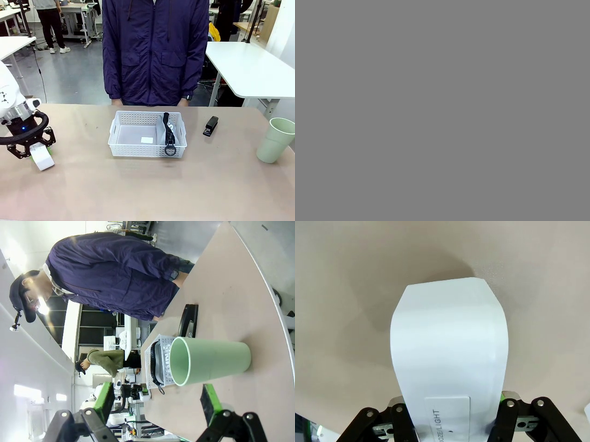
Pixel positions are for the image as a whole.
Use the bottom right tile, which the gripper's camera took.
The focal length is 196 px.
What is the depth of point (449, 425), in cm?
9.3
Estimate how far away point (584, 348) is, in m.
0.169
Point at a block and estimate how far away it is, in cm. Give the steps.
Pixel: (450, 348)
Edge pixels: (393, 367), (507, 359)
Apparent span = √((507 - 393)² + (367 - 359)²) = 114 px
Actual span ≈ 4.6 cm
Distance from the camera = focal length · actual span / apparent span = 196 · 4.6 / 114 = 7.9 cm
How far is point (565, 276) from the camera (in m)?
0.131
